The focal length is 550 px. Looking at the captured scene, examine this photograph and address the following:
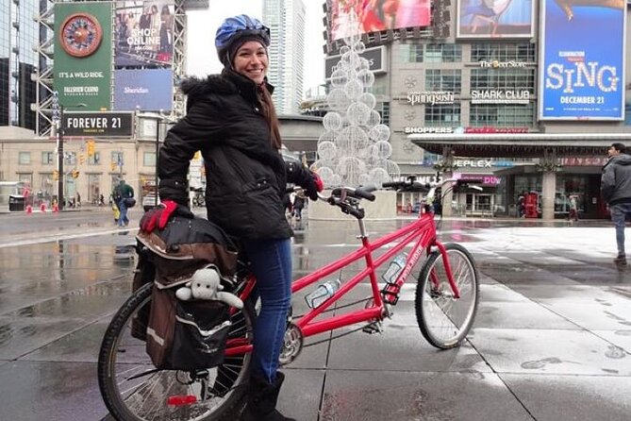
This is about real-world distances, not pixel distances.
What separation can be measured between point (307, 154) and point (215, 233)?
7066 cm

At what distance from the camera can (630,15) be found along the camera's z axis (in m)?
68.8

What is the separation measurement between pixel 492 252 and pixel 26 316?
878 centimetres

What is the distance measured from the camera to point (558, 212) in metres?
40.0

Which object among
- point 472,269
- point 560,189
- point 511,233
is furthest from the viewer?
point 560,189

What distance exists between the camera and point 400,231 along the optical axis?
3.97m

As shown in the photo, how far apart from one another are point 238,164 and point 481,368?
2367 mm

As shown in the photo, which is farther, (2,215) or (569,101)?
(569,101)

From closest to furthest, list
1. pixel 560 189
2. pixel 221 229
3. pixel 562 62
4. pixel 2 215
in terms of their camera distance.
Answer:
1. pixel 221 229
2. pixel 2 215
3. pixel 560 189
4. pixel 562 62

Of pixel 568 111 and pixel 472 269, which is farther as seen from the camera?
pixel 568 111

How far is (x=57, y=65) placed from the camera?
248 ft

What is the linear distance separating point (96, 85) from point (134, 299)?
8090cm

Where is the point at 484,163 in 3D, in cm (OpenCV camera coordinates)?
(2061, -570, 6688)

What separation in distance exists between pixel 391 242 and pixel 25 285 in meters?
5.33

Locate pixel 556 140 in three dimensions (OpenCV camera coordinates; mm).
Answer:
(15443, -4494, 35031)

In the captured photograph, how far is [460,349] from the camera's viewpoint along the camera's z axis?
4344mm

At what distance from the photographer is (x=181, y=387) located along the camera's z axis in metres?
3.03

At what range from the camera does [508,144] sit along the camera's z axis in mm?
34812

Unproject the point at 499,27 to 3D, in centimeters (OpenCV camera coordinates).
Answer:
(2300, -2282, 6850)

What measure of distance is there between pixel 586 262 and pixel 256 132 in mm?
8526

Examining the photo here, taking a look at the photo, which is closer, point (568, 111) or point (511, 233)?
point (511, 233)

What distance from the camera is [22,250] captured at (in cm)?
1125

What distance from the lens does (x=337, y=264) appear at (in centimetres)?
351
